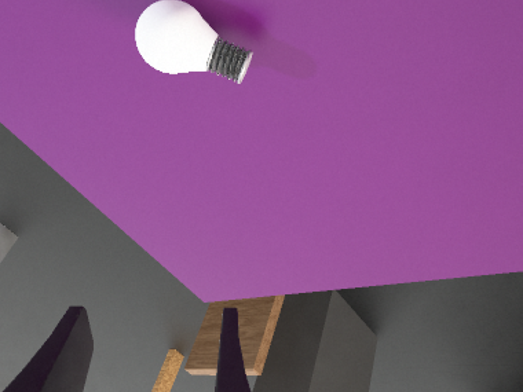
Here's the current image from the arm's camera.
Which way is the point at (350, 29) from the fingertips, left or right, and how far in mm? 61 mm right.
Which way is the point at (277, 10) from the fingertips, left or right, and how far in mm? 29 mm right.
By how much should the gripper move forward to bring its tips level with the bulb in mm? Roughly 152 mm.
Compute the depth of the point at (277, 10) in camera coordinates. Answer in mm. Roughly 242 mm.
